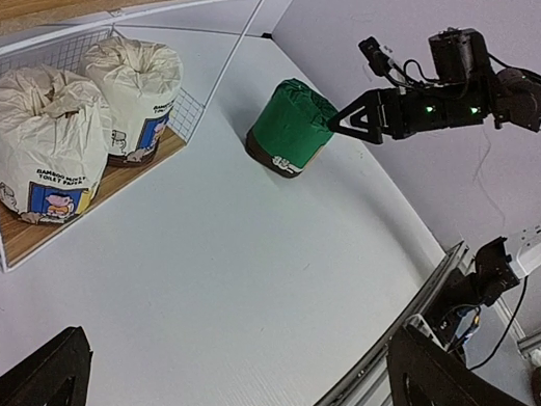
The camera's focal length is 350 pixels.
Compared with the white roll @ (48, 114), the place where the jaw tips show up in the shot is lower.
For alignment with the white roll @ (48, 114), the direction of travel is left.
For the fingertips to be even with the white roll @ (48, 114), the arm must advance 20.4 centimetres.
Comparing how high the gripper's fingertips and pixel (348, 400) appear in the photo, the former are higher.
